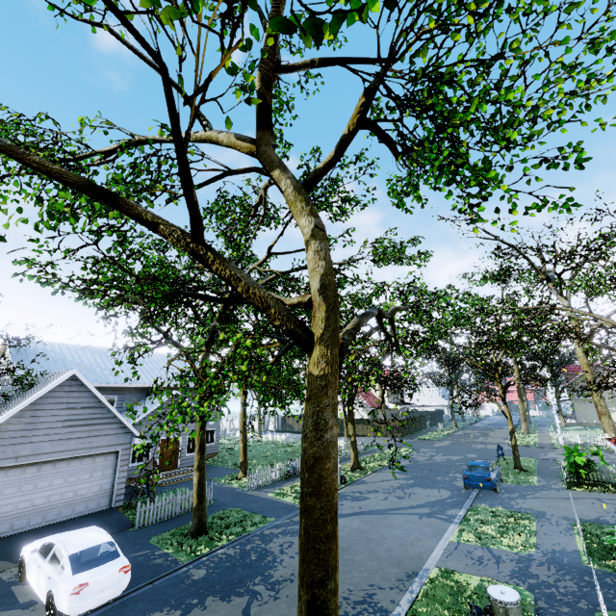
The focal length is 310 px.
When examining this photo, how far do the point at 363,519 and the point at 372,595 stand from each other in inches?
223

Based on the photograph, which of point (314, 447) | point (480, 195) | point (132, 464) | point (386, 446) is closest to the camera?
point (314, 447)

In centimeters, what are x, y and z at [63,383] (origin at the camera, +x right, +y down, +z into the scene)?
(-1084, 334, 1363)

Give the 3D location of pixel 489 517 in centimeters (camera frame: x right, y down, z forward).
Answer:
(811, 936, 1377)

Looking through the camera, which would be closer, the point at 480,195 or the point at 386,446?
the point at 480,195

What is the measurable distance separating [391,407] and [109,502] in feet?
142

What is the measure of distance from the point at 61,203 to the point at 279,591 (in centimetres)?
1129

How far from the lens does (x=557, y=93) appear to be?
5961 mm

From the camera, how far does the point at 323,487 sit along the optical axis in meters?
3.28

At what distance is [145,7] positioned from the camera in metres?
2.65

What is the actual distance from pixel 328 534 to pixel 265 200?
25.4 feet

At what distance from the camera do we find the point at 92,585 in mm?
8211

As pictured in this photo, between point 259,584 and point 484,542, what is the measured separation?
27.9 ft

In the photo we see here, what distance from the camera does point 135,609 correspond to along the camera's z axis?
27.8 feet

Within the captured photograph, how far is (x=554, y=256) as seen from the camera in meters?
37.7

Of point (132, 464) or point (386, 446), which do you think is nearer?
point (132, 464)

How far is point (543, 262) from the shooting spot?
3700 cm

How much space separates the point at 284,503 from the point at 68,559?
1011cm

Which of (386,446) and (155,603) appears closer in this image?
(155,603)

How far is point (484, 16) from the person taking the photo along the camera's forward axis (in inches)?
183

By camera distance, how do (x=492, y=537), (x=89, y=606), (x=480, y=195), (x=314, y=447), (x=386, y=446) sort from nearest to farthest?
(x=314, y=447) < (x=480, y=195) < (x=89, y=606) < (x=492, y=537) < (x=386, y=446)

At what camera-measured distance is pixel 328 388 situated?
12.0ft

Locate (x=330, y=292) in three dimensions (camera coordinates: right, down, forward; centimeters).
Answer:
(31, -22, 418)
